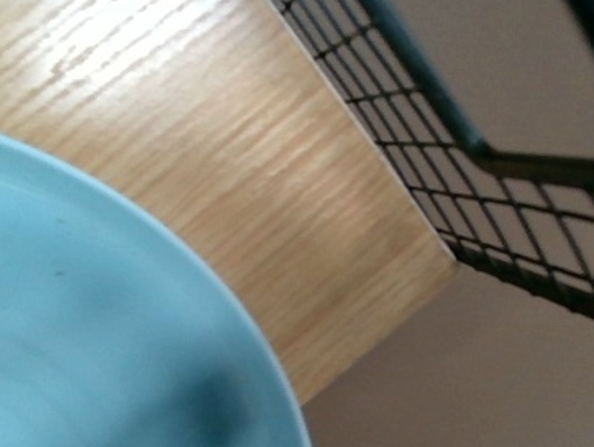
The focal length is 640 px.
(1) Verify: the surface at x=46, y=82 has smaller depth from the camera than the surface at x=146, y=276. Reply YES or NO.
Solution: YES
(2) What's the camera depth reading for the surface at x=155, y=114 (inches)?
Solution: 6 inches
(3) what is distance of the surface at x=107, y=9 to the camera
(in inches)
Solution: 5 inches
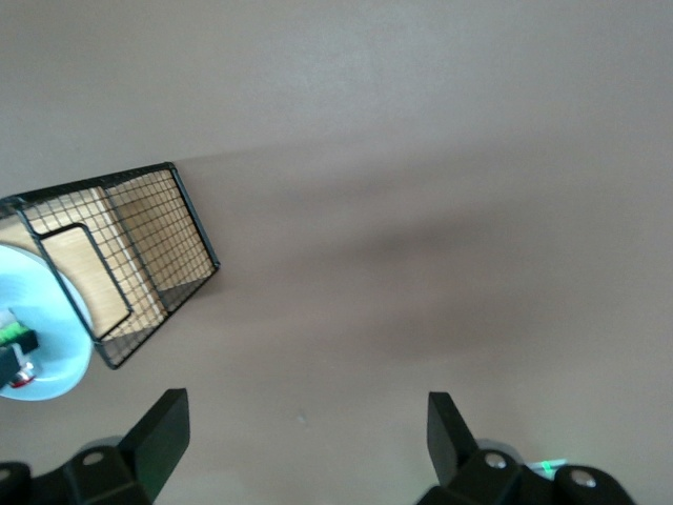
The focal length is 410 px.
(4) Verify: the surface at x=550, y=291 has smaller depth from the camera than the surface at x=99, y=297. Reply YES or NO.
Solution: NO
(5) What's the camera depth reading for the surface at x=631, y=29 (inches)?
Solution: 17 inches
(6) what is distance of the surface at x=586, y=22 to the camera
(in inches)
Solution: 17 inches
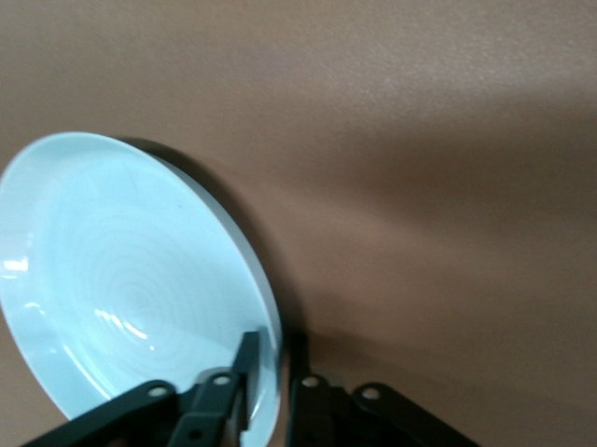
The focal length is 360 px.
(7) Verify: the surface at x=183, y=56 has smaller depth from the camera than the surface at x=306, y=402. Reply YES or NO.
Solution: NO
(8) What's the camera depth reading for the surface at x=118, y=414 (inches)?
Solution: 4 inches
(9) what is distance of the surface at x=145, y=107 to the camera
(in inches)
Solution: 6 inches
